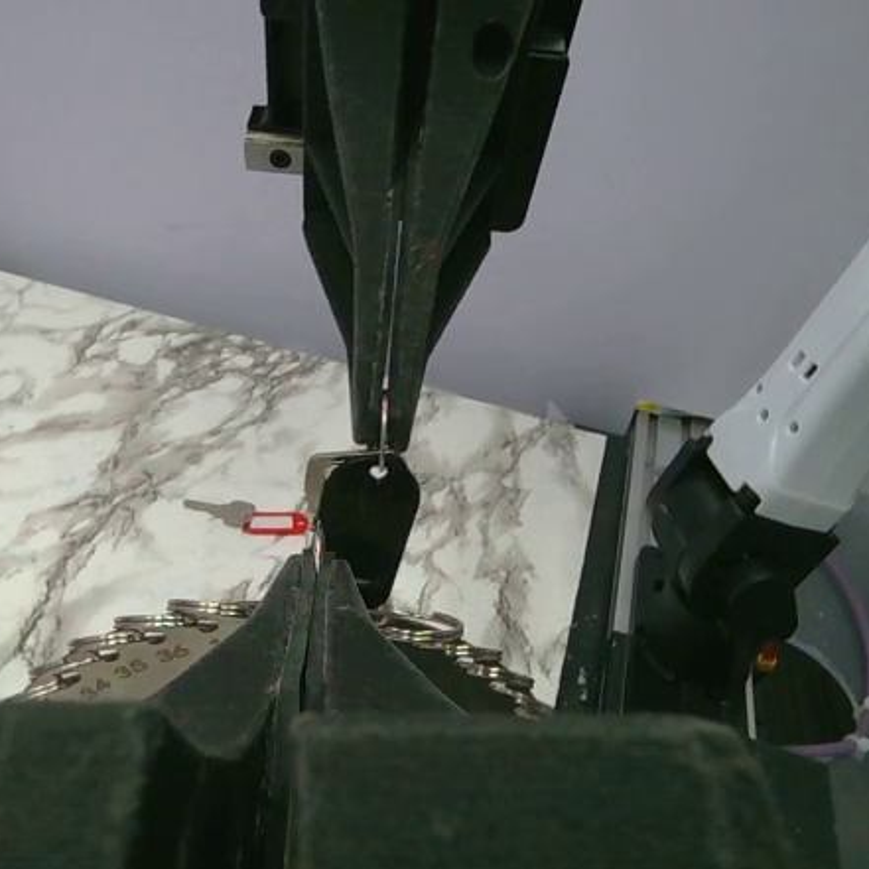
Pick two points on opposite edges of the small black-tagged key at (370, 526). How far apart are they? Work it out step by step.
Physical size ~ 2.3 cm
Endpoints: (315, 510), (407, 538)
Apparent size = sqrt((407 - 315)**2 + (538 - 510)**2) = 96 px
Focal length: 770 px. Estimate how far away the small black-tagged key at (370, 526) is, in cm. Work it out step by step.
Depth = focal length * physical size / apparent size = 770 * 2.3 / 96 = 18.4 cm
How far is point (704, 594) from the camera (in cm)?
40.5
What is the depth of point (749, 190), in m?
0.596
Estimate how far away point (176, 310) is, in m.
0.836
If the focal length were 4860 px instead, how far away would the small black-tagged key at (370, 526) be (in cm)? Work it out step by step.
Depth = focal length * physical size / apparent size = 4860 * 2.3 / 96 = 116.4 cm
